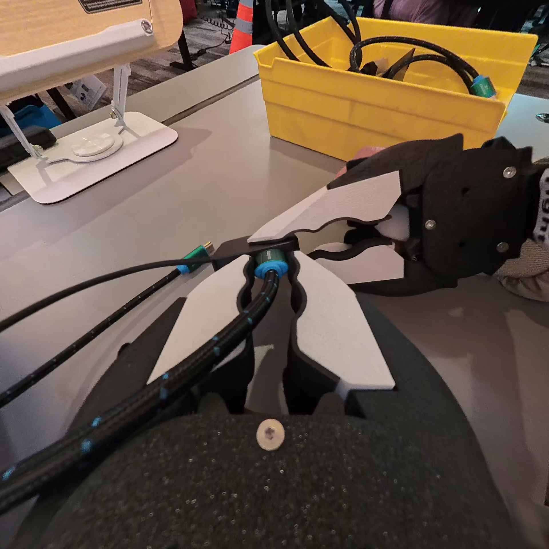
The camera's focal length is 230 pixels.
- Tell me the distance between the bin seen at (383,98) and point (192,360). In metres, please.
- 0.308 metres
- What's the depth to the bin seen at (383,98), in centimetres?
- 24.3 centimetres
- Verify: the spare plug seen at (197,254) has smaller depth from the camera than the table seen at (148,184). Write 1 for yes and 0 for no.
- 1
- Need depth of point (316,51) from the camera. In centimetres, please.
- 37.3 centimetres
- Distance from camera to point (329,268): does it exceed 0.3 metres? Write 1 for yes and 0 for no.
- 0
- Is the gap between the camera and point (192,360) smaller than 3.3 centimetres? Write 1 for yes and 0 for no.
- 0
